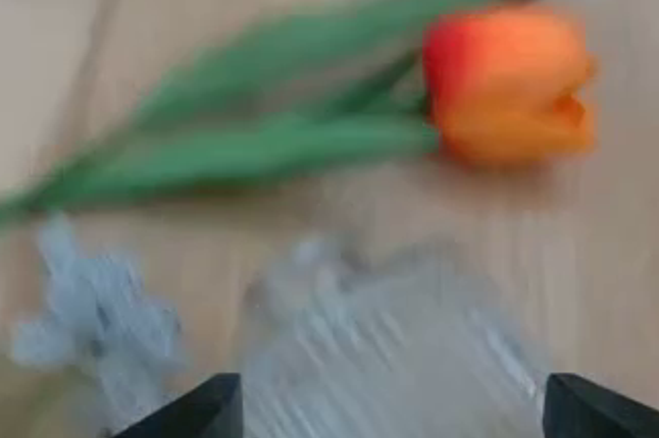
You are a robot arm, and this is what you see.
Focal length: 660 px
How far into the scene is the orange tulip seen at (509, 84), counting from the camera? No need to be exact.
6 in
The gripper should point straight at the orange tulip seen at (509, 84). How far must it move in each in-plane direction? No need to be exact.
1 in to the right, 2 in up
